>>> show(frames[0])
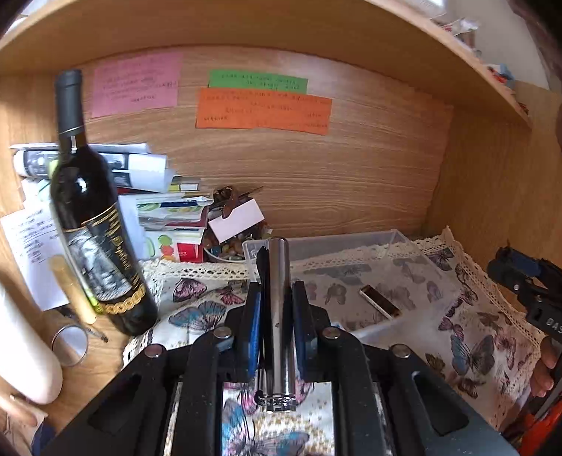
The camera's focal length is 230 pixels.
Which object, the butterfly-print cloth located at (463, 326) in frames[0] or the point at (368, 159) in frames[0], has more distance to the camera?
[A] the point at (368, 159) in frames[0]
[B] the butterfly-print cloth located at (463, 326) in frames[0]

A

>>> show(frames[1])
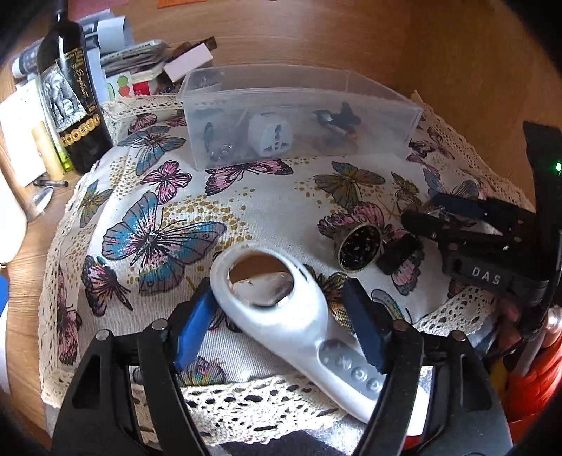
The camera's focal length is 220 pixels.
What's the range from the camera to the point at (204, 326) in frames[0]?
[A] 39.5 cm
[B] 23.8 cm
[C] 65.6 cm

B

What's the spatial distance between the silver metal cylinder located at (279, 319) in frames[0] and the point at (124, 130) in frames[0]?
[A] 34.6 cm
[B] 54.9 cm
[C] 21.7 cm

A

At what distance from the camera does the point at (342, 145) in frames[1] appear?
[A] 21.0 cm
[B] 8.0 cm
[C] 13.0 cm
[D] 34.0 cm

A

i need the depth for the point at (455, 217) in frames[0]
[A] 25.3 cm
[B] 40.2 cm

B

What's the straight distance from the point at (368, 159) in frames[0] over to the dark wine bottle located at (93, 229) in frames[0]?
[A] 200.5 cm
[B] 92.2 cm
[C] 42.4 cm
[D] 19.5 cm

C

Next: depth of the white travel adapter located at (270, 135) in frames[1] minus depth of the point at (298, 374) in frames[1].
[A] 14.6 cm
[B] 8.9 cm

B

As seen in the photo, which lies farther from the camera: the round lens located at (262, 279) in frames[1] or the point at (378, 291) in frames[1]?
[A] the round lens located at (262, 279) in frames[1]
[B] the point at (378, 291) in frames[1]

B

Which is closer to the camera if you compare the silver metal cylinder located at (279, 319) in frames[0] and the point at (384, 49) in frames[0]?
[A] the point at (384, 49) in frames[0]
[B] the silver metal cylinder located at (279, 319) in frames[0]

B

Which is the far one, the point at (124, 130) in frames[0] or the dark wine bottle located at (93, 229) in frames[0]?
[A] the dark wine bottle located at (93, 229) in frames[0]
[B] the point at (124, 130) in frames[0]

B

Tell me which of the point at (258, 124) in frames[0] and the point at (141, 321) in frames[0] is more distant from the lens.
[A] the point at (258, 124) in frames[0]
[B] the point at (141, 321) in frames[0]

A

